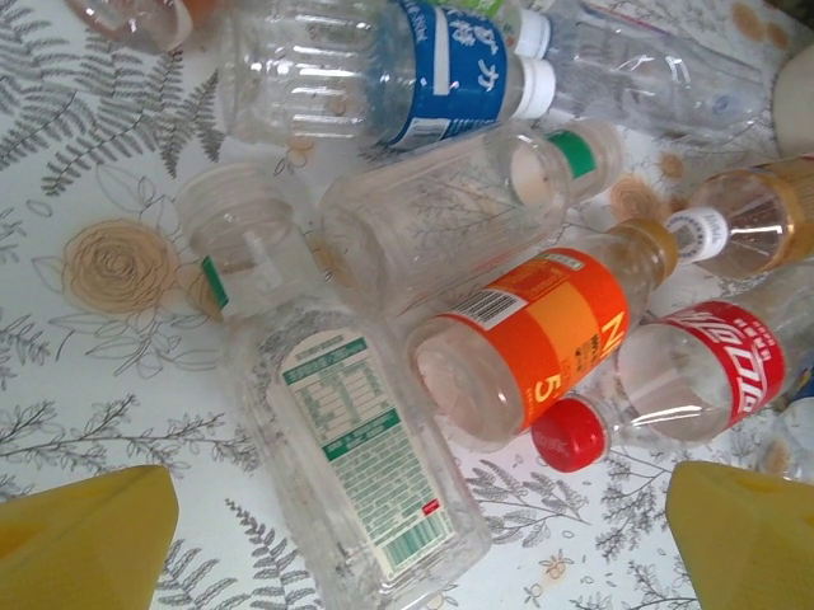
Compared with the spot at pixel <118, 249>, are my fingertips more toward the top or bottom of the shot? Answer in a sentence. The fingertips are closer to the bottom edge than the spot at pixel <118, 249>.
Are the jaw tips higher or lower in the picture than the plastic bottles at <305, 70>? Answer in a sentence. In the picture, the jaw tips appear lower than the plastic bottles at <305, 70>.
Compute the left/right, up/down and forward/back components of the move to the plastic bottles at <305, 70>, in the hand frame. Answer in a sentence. The plastic bottles at <305, 70> is 42 mm left, 71 mm up and 138 mm forward.
